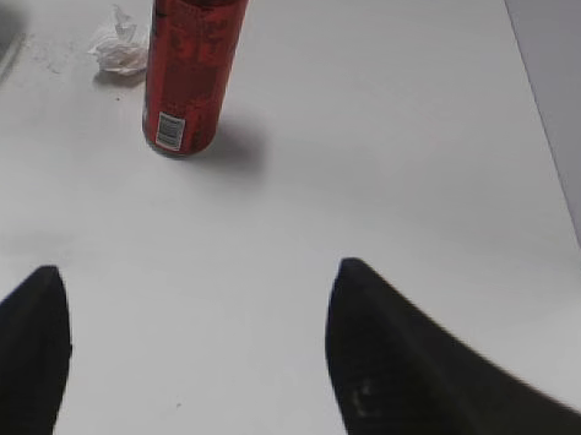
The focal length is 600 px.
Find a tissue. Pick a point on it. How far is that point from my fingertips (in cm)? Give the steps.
Where the fingertips would meet: pixel (202, 313), depth ≈ 12.1 cm
Tissue: pixel (120, 41), depth ≈ 45.9 cm
Forward = object depth - fingertip depth = 45.9 - 12.1 = 33.8 cm
Right of the fingertips ≈ -6.6 cm
Down from the fingertips ≈ -13.7 cm
Total distance = √(forward² + right² + down²) = √(33.8² + (-6.6)² + (-13.7)²) = 37.1 cm
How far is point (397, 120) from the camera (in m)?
0.503
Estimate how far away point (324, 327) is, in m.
0.380
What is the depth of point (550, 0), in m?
0.548
